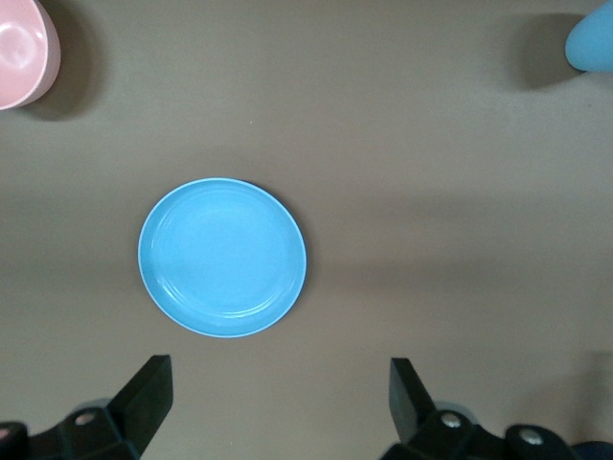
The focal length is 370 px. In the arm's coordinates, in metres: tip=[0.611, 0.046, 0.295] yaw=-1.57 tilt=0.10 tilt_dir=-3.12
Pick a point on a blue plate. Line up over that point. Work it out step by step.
Blue plate: pixel (222, 254)
Going straight down, the gripper lands at: (296, 231)
Gap right in the picture ≈ -0.092 m
Gap up in the picture ≈ -0.032 m
Picture right, in the arm's axes = (cos(yaw), sin(yaw)) = (cos(-1.57), sin(-1.57)) = (0.001, -1.000)
Picture up, in the arm's axes = (-sin(yaw), cos(yaw)) = (1.000, 0.001)
Move = gap right × picture right + gap up × picture up = -0.092 × (0.001, -1.000) + (-0.032) × (1.000, 0.001) = (-0.032, 0.092) m
New position = tip + move = (0.611, 0.046) + (-0.032, 0.092) = (0.579, 0.138) m
Distance to move = √((-0.032)² + 0.092²) = 0.097 m
Lined up before the move (within 0.02 m)? 0.097 ≥ 0.02, so no
